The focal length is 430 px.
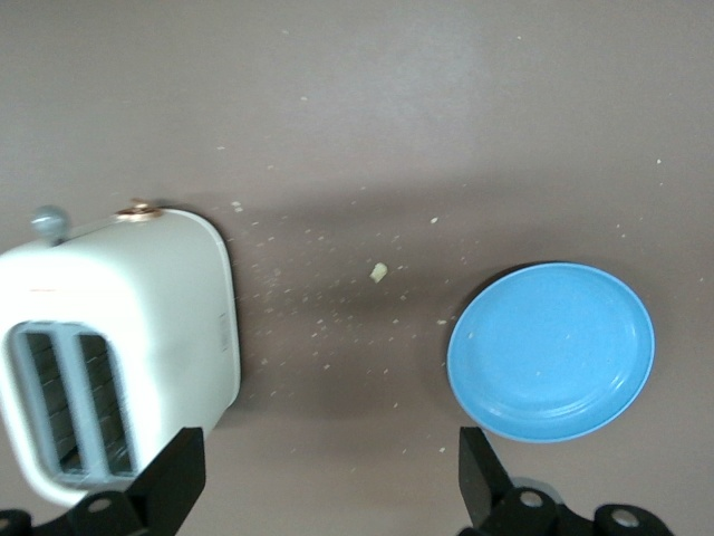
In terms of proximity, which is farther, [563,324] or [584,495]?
[584,495]

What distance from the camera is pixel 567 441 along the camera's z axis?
48.1cm

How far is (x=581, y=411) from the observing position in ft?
1.491

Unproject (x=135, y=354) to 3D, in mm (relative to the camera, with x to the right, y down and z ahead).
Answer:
(-160, 58, 304)

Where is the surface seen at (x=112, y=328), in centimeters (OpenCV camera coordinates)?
(-17.3, 3.9, 29.8)

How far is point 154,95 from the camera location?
40.2cm

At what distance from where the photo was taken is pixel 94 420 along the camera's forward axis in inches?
12.96

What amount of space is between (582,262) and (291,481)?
0.418 m

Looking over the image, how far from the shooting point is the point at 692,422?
0.461m

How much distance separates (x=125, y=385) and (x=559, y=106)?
1.371 ft

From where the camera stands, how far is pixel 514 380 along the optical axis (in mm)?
455

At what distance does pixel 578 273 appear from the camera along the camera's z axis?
40.6cm

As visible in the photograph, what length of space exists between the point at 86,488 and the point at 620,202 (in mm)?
524

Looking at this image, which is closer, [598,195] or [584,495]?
[598,195]

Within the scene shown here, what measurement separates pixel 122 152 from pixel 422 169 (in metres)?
0.293

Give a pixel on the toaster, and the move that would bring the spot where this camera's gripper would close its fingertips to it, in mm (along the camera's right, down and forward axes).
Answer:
(124, 334), offset (-155, -19, 135)

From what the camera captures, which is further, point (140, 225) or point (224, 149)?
point (224, 149)

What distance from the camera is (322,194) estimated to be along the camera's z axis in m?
0.418
